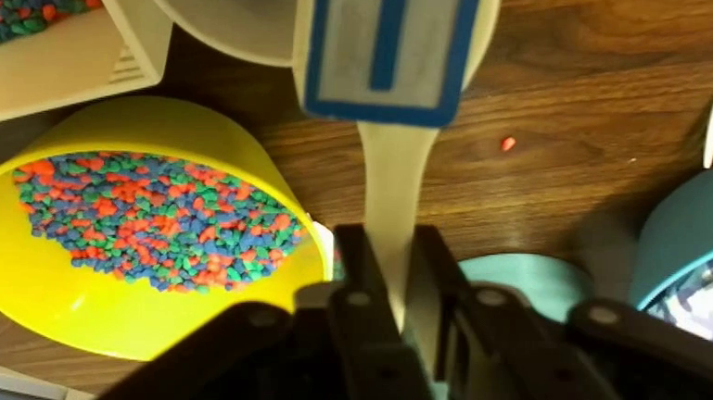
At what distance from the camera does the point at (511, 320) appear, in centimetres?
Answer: 12.4 centimetres
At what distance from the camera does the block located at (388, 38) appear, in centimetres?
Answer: 12.6 centimetres
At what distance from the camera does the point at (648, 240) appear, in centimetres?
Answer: 38.1 centimetres
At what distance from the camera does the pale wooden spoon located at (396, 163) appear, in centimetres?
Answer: 15.6 centimetres
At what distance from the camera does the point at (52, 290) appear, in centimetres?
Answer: 35.6 centimetres
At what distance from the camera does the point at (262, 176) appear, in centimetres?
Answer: 27.6 centimetres
